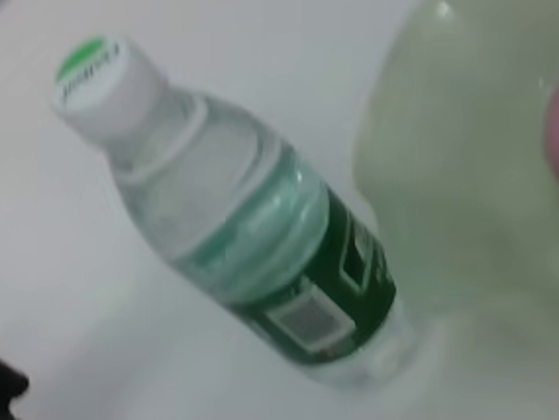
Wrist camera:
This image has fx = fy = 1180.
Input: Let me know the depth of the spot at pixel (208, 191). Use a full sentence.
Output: The camera is separated from the spot at pixel (208, 191) by 0.387 m.
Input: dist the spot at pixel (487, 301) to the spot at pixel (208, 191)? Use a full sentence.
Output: The segment joining the spot at pixel (487, 301) and the spot at pixel (208, 191) has a length of 0.105 m.
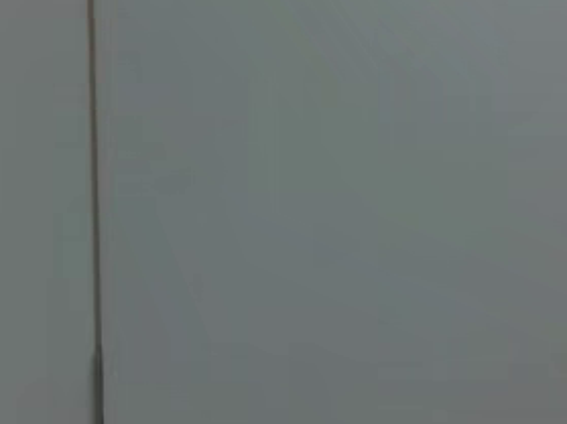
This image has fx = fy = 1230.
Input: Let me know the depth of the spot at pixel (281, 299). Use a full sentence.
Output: The camera is separated from the spot at pixel (281, 299) by 0.404 m.
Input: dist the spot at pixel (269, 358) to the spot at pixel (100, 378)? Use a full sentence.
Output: The segment joining the spot at pixel (269, 358) and the spot at pixel (100, 378) has a length of 0.073 m.
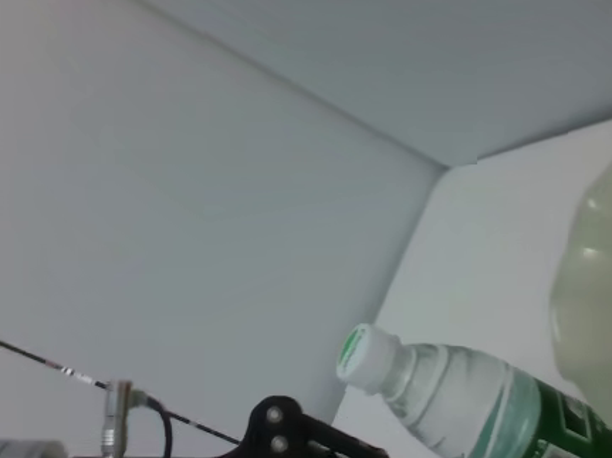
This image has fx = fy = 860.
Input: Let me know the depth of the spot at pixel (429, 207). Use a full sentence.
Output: The camera is separated from the spot at pixel (429, 207) by 0.917 m.
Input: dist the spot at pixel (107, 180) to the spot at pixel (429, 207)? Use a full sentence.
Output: The segment joining the spot at pixel (107, 180) and the spot at pixel (429, 207) has a length of 0.335 m.
